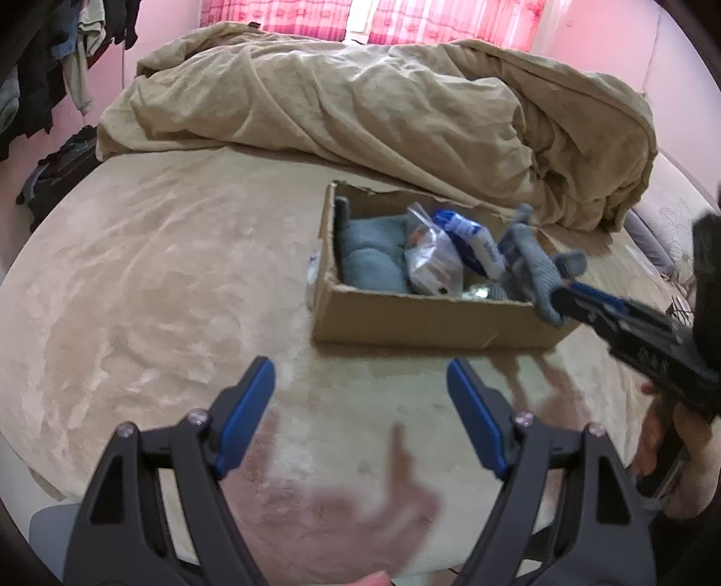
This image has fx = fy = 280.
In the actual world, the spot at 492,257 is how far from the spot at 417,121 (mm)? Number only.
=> 254
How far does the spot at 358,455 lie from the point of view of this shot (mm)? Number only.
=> 158
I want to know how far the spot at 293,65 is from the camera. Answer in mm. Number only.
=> 318
